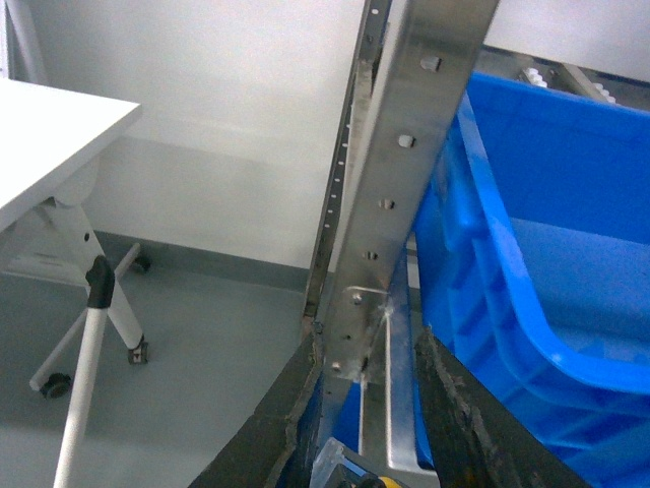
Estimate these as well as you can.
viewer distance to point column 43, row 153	56.1 centimeters.
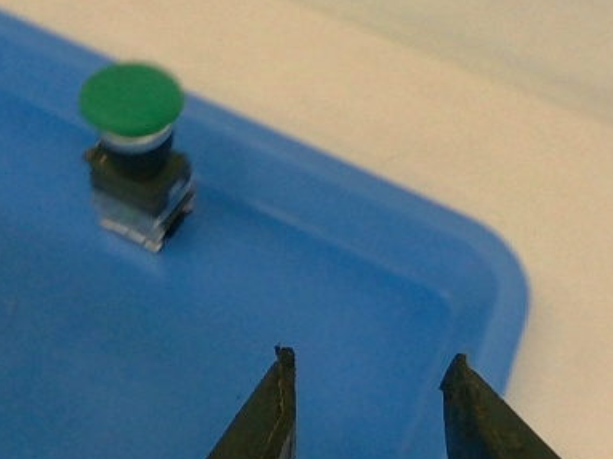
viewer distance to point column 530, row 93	40.9 centimeters.
